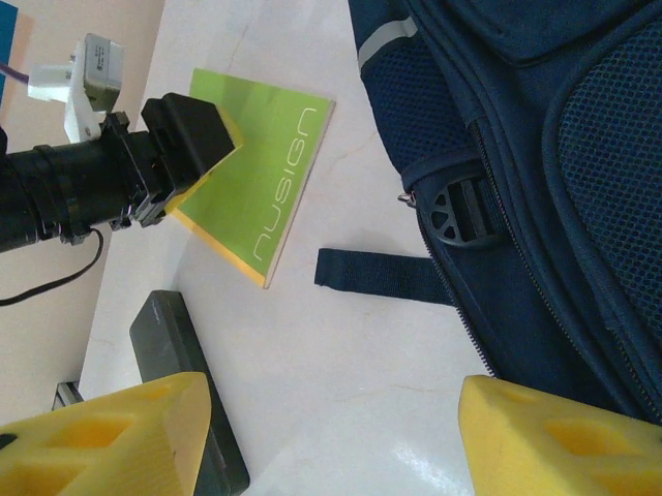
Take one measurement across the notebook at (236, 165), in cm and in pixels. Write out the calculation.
Real size ≈ 15.1 cm
Endpoints: (208, 243), (266, 84)
Size in the image = √((266 − 208)² + (243 − 84)²) = 169 px
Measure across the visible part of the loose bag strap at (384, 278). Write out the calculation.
Real size ≈ 2.4 cm
Endpoints: (382, 295), (388, 254)
Size in the image = √((388 − 382)² + (295 − 254)²) = 41 px
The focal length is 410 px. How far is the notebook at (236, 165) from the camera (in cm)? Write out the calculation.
Distance from the camera = focal length × real size ÷ size in the image = 410 × 15.1 ÷ 169 = 36.6 cm
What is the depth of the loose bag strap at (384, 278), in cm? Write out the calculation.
Distance from the camera = focal length × real size ÷ size in the image = 410 × 2.4 ÷ 41 = 24.0 cm
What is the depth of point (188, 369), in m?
0.35
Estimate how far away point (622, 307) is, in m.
0.12
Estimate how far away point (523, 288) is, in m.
0.16
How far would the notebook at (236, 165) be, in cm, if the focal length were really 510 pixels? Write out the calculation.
Distance from the camera = focal length × real size ÷ size in the image = 510 × 15.1 ÷ 169 = 45.6 cm
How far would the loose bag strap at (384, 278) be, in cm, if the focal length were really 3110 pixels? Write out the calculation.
Distance from the camera = focal length × real size ÷ size in the image = 3110 × 2.4 ÷ 41 = 182.0 cm
